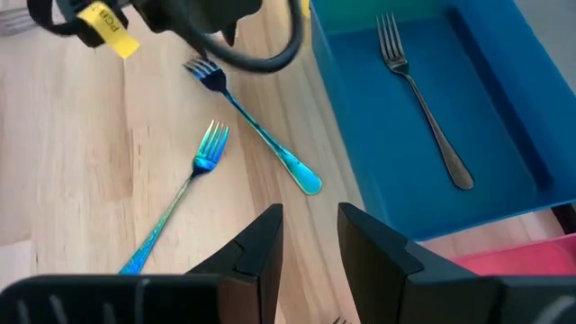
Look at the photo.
Question: How distant is the blue tray at (500, 99) from the gripper fingertips? Measure in centimetres. Just the number.
Answer: 29.7

Question: For the TCP to reach the fork at (389, 36), what translation is needed in the TCP frame? Measure in centimetres. Just the number. Positive means right and up and forward.
Answer: [+10.7, +7.6, +26.8]

